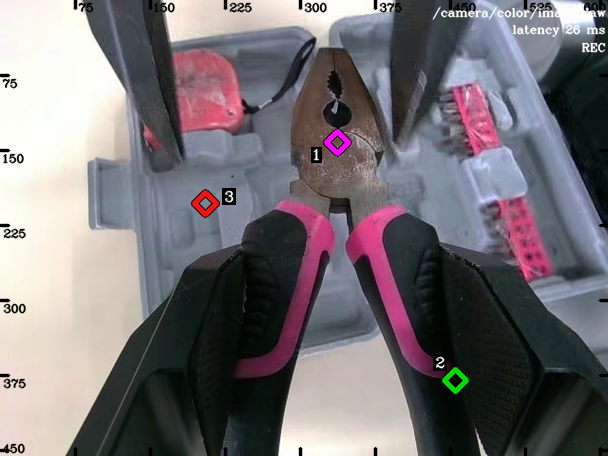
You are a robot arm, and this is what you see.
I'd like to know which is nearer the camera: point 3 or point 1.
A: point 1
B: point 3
A: point 1

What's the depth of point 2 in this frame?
3 inches.

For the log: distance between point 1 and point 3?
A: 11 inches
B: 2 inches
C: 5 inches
C: 5 inches

